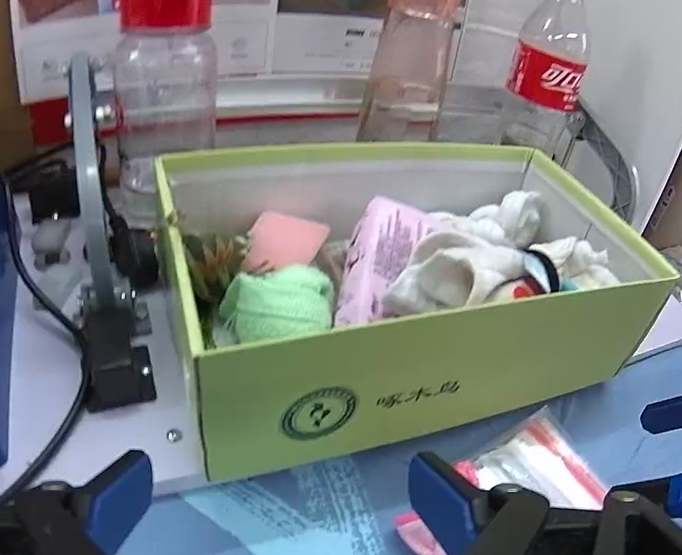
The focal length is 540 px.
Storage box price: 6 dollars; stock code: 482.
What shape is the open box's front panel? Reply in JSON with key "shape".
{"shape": "rectangle"}
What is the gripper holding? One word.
Nothing
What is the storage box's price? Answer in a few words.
6 dollars
Is the cola bottle near x=553, y=54 further away from the camera than the green box near x=417, y=385?
yes
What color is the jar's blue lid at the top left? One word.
Red
Depth reading at the pink pack near x=373, y=255?
About 11.5 in.
what depth is the red-capped jar near x=166, y=69 at
It's roughly 11.4 in from the lens.
distance from camera to the spot at x=386, y=348?
About 8.4 in from the camera.
